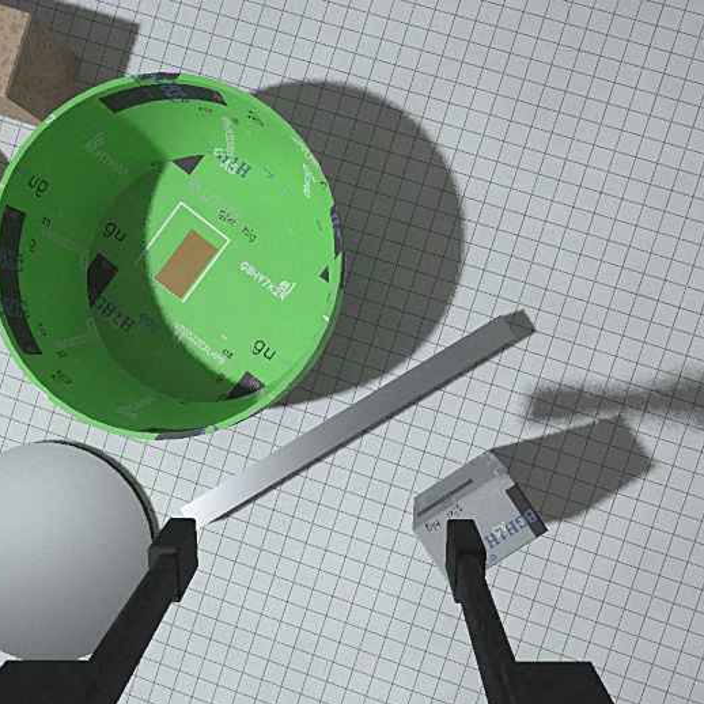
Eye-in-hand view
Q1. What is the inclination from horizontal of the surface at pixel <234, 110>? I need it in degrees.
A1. 86

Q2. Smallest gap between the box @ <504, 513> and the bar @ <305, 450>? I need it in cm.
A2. 3.6

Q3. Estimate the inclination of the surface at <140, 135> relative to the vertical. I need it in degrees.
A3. 13

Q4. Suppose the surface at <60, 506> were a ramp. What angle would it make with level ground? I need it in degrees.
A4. 0

